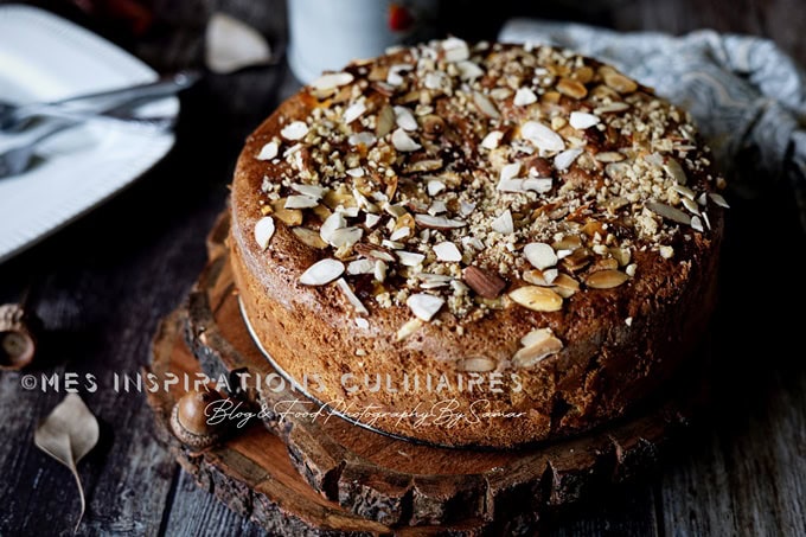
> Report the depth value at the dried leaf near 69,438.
59.7 centimetres
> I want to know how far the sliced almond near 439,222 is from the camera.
53.7 centimetres
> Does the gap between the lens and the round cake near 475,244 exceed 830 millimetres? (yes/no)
No
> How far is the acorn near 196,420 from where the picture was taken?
55.9 centimetres
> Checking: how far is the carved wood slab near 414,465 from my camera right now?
53.6 centimetres
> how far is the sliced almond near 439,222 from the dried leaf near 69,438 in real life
19.4 centimetres
